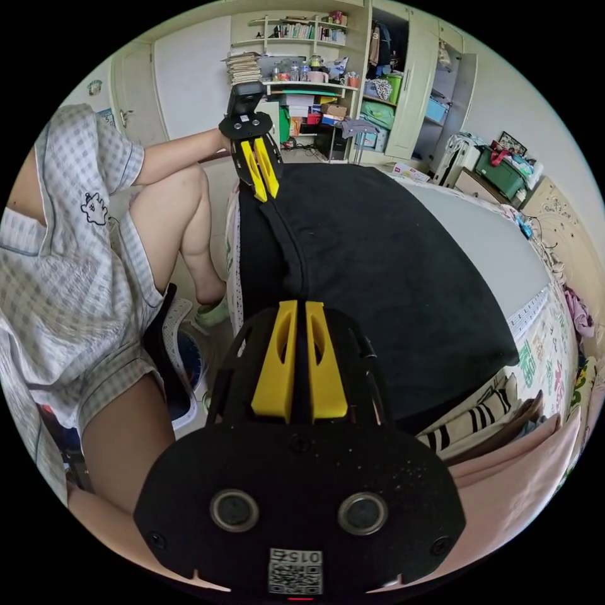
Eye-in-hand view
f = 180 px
depth of the point at column 392, row 379
[centimetres] Round it.
=> about 21 cm
Do you think the point at column 173, row 356 or the point at column 432, row 402 is closer to the camera?
=> the point at column 432, row 402
Q: distance between the point at column 435, row 406 and the point at column 337, row 285, in centimetres? Round it.
=> about 24 cm
Say the depth of the point at column 435, row 406. [centimetres] Round it.
=> about 19 cm
Need the closer of the point at column 397, row 335 and the point at column 459, row 288 to the camera.
=> the point at column 397, row 335
From the point at column 397, row 335, how far is the point at column 392, row 379, in centimetres? Round it.
=> about 6 cm
What is the distance between the camera and the point at column 337, row 285, in centimetres? Round it.
=> about 25 cm
